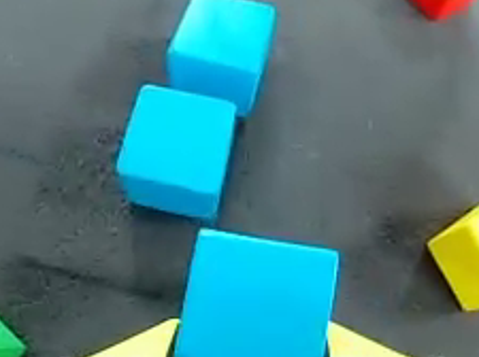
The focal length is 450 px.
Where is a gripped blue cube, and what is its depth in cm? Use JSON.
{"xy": [260, 294], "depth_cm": 9.1}
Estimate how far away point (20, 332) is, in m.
0.13
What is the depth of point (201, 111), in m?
0.13
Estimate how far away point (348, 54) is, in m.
0.18
